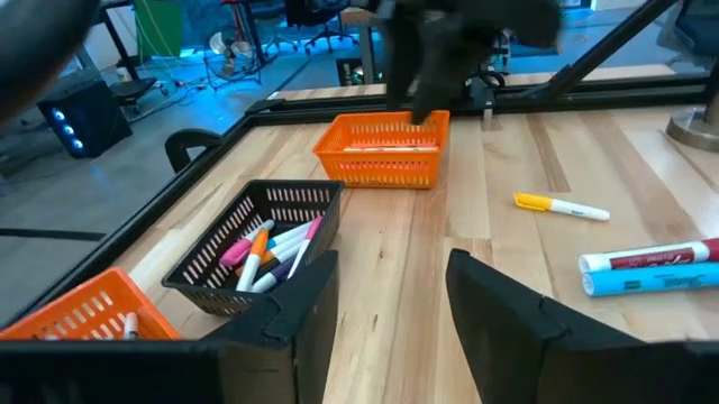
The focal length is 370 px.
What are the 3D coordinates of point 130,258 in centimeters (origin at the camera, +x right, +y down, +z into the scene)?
(-25.8, 5.9, 40.4)

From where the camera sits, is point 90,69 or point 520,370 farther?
point 90,69

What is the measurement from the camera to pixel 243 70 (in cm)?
418.0

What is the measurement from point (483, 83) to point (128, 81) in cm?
469.0

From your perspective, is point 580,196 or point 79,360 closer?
point 79,360

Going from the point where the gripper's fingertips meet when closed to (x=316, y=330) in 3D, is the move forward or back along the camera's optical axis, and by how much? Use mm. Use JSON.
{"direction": "back", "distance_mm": 35}

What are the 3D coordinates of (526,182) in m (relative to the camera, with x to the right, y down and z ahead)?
(0.186, -0.026, 0.410)

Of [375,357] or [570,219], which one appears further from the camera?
[570,219]

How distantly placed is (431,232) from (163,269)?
283 millimetres

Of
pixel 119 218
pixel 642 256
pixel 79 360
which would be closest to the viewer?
pixel 79 360

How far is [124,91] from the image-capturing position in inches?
143.26

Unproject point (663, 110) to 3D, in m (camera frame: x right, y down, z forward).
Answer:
(0.418, -0.132, 0.499)

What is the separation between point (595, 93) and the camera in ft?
1.763

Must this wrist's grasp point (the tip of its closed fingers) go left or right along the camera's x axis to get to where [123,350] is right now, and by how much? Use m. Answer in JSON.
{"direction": "left", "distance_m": 0.033}

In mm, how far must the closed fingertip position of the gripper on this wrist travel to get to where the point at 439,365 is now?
177

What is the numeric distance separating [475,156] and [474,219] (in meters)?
0.131

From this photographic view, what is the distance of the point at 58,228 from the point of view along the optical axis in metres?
2.113

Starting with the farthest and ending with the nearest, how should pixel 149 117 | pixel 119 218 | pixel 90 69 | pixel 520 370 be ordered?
pixel 149 117, pixel 90 69, pixel 119 218, pixel 520 370

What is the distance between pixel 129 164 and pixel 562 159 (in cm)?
303.7

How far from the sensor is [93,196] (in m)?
2.374

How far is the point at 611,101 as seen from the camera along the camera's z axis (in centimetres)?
52.4

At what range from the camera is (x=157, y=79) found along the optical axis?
4324 mm

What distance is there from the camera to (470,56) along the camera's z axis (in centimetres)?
26.5

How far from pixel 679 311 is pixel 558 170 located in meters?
0.201

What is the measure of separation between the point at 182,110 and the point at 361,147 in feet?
12.083

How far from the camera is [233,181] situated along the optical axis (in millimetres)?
516

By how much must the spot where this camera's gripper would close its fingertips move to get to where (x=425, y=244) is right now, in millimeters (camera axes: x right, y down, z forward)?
(51, 18, 245)
